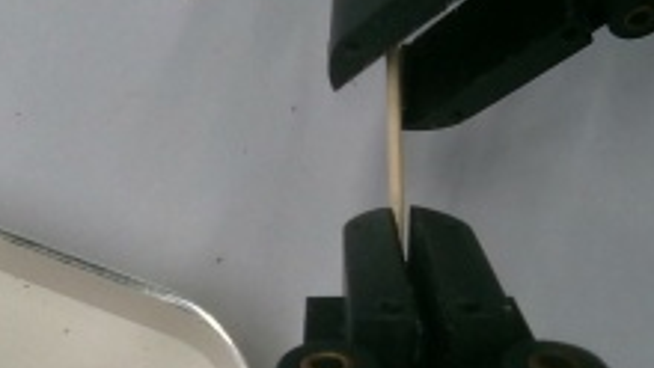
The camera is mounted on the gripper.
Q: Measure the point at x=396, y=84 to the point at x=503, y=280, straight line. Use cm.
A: About 5.4 cm.
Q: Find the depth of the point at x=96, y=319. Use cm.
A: About 15.2 cm.
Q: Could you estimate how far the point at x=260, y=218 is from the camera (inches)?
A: About 6.3 in.
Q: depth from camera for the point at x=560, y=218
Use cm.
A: About 15.6 cm.
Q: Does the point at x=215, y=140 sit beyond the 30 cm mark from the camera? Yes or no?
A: No.
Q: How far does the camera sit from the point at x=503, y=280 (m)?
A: About 0.152 m.
